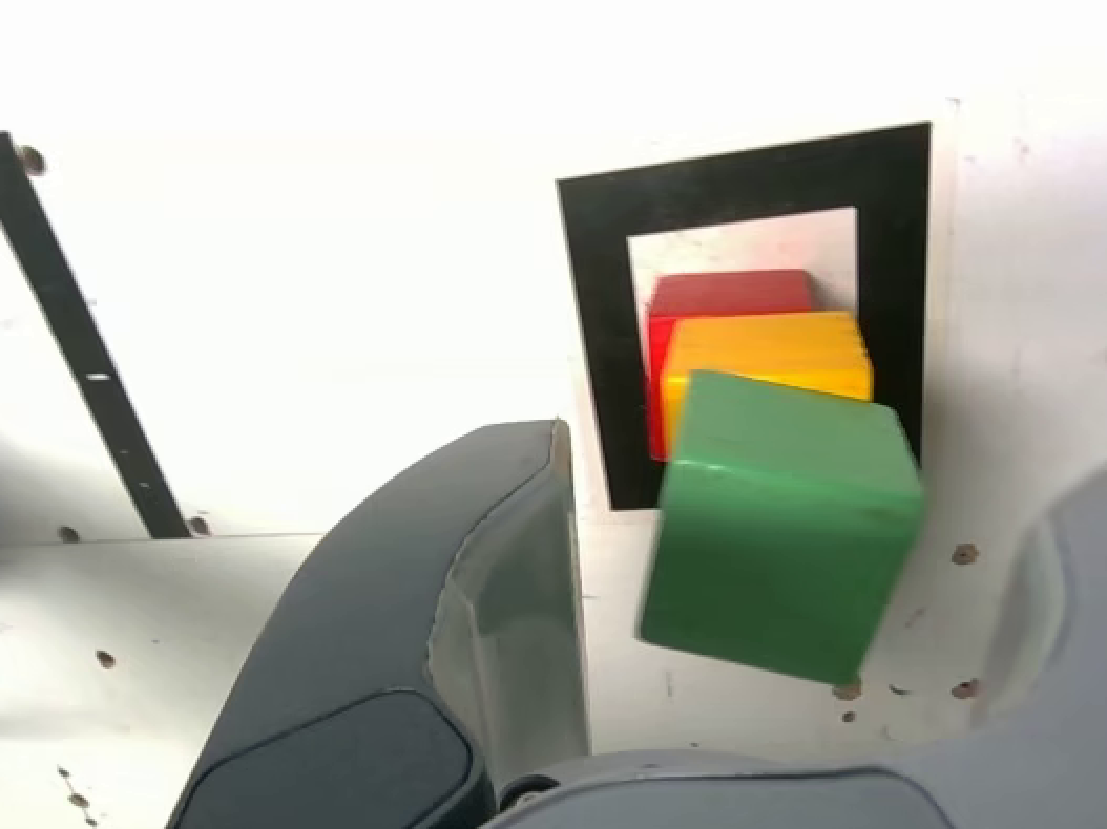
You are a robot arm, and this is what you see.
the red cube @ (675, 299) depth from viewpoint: 21.4 cm
